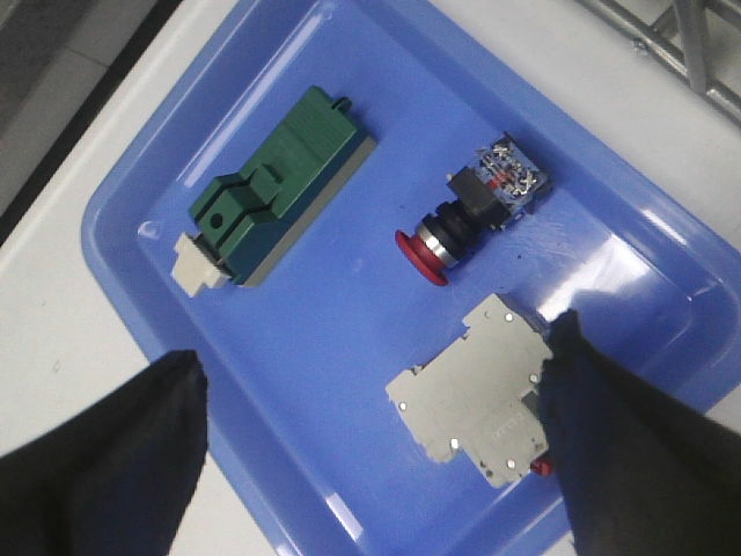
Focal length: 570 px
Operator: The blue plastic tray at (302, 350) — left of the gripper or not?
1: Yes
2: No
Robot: 1: Yes
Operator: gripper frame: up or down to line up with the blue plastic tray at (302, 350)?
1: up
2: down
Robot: 2: down
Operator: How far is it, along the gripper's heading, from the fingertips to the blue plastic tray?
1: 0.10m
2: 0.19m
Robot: 2: 0.19m
